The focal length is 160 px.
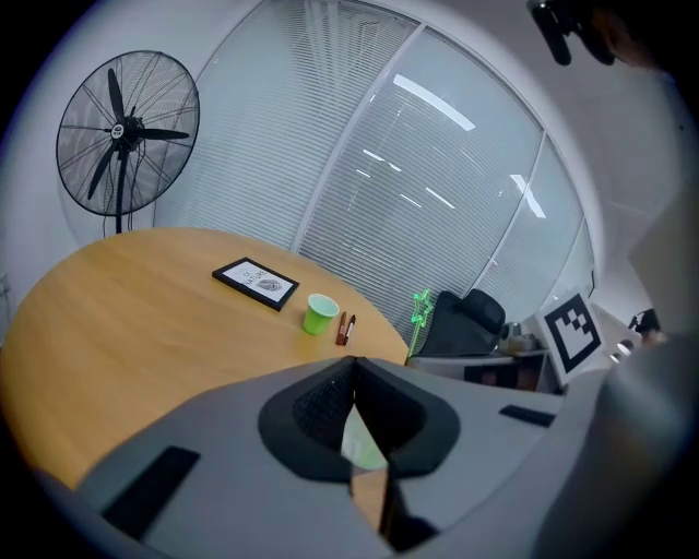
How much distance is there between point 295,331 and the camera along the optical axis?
13.68 inches

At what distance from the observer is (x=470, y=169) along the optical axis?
681 mm

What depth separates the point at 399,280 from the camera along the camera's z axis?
0.922m

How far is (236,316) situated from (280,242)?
599 mm

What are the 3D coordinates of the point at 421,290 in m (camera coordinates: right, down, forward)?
(0.422, 0.075, 0.952)

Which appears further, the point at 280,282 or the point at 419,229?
the point at 419,229

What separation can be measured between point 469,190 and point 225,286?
3.742ft

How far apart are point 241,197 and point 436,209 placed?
101.1 centimetres

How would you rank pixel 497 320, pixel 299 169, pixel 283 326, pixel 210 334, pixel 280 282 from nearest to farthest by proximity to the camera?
pixel 210 334
pixel 283 326
pixel 280 282
pixel 299 169
pixel 497 320

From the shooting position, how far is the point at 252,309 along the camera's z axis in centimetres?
33.5

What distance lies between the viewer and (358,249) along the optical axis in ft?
2.789

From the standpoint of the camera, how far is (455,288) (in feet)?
3.132

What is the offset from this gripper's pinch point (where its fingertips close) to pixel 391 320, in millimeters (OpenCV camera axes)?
(251, 217, 919)

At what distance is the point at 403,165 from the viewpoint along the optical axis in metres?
0.691

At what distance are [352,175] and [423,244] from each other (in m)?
0.510

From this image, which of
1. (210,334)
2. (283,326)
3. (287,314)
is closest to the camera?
(210,334)

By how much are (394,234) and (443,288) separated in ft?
1.568

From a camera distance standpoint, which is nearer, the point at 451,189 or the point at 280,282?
the point at 280,282

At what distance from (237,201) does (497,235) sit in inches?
59.82

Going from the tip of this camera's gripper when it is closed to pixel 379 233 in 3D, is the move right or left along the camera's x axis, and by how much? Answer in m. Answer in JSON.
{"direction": "right", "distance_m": 0.136}

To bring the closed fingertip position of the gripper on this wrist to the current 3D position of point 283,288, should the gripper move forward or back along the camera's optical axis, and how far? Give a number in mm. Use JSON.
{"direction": "forward", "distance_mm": 333}

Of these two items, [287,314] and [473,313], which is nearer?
[287,314]

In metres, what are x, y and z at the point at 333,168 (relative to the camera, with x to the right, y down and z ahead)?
(-0.084, -0.524, 0.695)

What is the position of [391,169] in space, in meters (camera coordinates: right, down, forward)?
(0.194, -0.528, 0.700)

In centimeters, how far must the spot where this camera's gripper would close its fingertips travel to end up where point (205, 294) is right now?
37.2

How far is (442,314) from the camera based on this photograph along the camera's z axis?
2.824 ft

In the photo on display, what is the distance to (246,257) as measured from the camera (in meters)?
0.503
